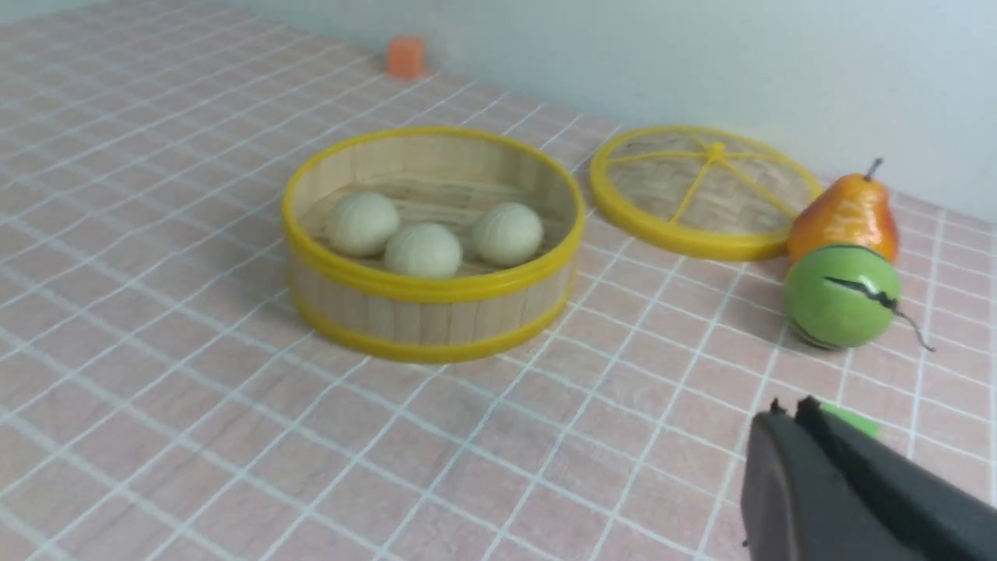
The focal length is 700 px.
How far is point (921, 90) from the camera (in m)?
0.635
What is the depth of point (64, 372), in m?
0.433
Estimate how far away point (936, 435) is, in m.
0.441
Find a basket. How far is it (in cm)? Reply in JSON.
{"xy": [448, 172], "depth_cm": 60.0}
